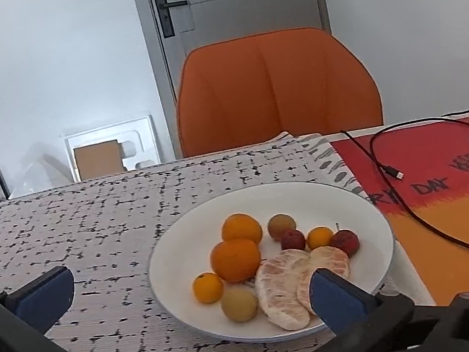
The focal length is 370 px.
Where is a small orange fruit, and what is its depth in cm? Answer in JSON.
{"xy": [208, 286], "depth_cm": 28.8}
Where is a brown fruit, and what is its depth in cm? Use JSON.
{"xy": [279, 224], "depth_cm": 33.9}
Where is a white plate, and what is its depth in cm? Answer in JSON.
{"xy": [180, 257], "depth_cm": 33.1}
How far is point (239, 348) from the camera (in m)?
0.250
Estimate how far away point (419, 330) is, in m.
0.073
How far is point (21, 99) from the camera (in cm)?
176.1
